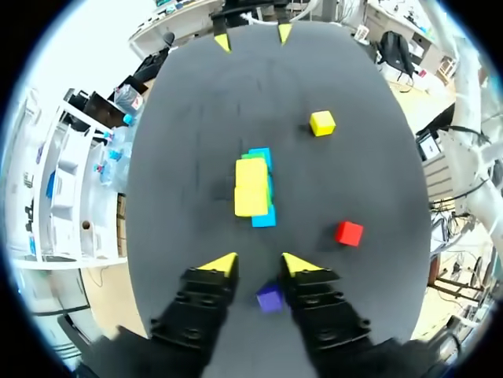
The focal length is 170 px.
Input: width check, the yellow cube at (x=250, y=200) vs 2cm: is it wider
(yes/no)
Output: Yes
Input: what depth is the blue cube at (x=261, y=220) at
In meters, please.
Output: 0.223m
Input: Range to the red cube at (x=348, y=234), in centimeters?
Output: 20.3cm
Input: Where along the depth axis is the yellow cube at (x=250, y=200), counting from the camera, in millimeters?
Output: 171mm
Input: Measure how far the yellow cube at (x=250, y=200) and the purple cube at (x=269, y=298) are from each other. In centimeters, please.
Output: 15.0cm
